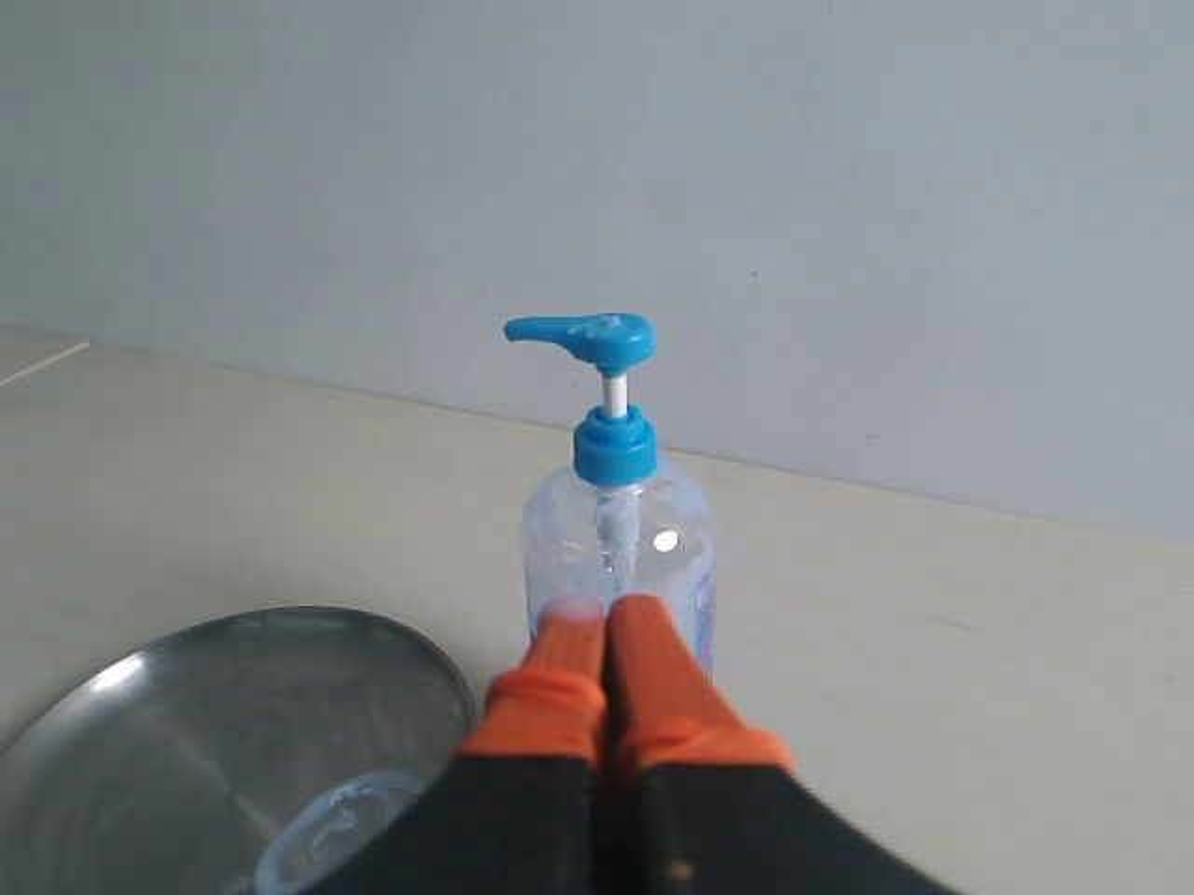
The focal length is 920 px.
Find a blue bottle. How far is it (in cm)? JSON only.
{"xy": [644, 532], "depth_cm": 36.0}
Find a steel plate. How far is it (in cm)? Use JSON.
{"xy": [208, 729], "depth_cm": 50.8}
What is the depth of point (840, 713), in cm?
48.9
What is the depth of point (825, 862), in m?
0.065
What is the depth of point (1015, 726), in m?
0.475
